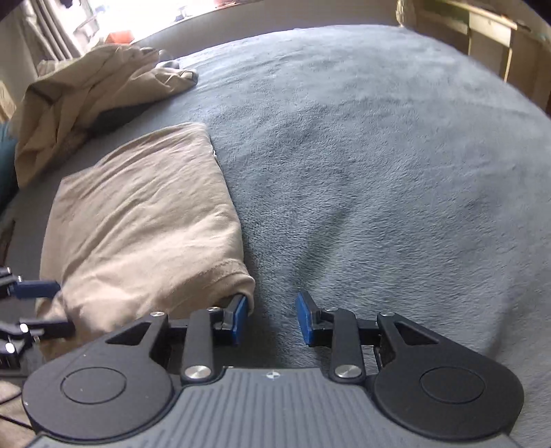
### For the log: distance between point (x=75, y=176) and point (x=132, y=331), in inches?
12.4

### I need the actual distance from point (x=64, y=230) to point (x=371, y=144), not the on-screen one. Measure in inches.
13.8

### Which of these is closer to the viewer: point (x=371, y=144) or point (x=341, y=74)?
point (x=371, y=144)

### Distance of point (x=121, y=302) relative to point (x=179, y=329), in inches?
3.5

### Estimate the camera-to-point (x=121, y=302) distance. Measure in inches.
5.6

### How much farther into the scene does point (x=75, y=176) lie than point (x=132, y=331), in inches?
7.7

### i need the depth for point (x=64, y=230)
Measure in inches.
8.7

